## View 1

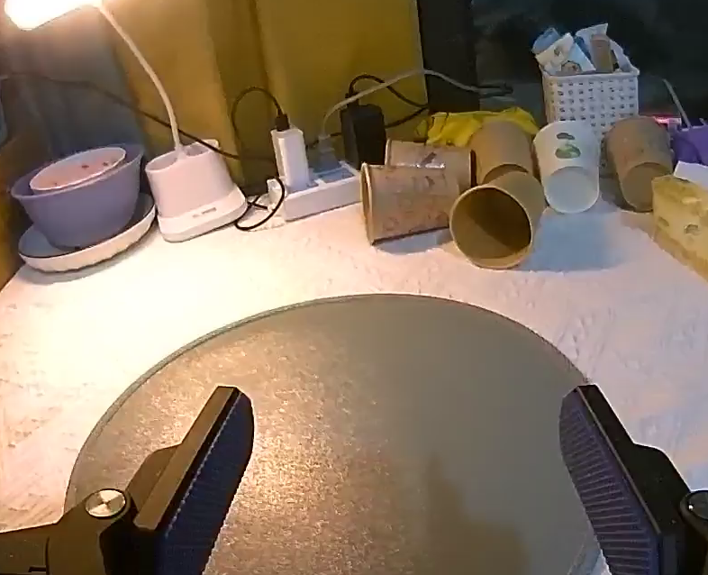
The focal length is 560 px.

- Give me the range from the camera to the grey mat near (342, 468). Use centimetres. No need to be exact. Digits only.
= 29
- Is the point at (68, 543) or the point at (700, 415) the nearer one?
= point at (68, 543)
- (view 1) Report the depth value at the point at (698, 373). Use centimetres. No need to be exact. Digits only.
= 29
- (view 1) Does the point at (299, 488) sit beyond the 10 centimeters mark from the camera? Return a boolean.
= true
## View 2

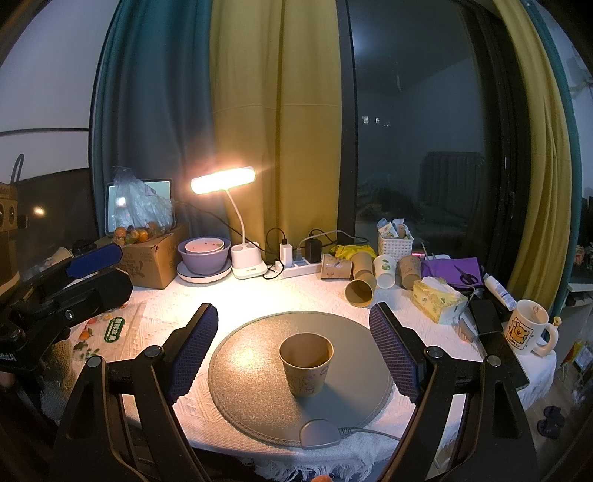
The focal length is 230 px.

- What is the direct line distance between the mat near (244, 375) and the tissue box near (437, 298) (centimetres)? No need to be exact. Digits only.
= 42
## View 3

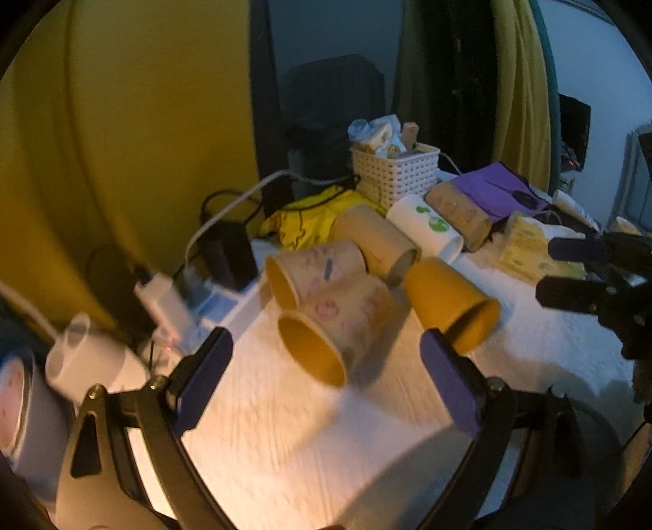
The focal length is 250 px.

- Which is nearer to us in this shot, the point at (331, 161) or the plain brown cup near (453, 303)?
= plain brown cup near (453, 303)
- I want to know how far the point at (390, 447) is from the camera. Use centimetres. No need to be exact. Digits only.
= 14
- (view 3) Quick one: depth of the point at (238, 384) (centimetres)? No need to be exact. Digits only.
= 19
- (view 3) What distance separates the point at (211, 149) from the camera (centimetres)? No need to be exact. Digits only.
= 21
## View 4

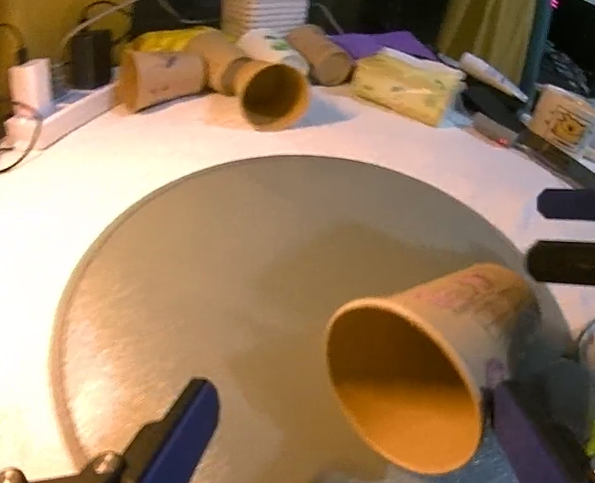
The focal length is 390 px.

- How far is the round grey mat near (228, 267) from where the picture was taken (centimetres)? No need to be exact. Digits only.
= 22
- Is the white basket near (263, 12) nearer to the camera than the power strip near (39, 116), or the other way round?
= power strip
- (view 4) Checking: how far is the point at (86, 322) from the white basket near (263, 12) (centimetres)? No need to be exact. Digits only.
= 45
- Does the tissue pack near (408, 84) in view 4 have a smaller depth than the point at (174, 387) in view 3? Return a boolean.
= false
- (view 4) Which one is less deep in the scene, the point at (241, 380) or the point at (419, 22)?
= point at (241, 380)
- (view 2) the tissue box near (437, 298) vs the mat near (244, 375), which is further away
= tissue box
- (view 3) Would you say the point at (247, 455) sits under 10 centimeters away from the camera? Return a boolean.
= false
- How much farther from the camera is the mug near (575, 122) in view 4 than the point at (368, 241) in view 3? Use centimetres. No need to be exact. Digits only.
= 16
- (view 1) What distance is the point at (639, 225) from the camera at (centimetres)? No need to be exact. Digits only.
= 45
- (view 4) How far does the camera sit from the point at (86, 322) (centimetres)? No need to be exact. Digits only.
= 18
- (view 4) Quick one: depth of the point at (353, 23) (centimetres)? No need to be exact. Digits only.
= 103
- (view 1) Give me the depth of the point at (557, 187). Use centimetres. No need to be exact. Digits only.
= 48
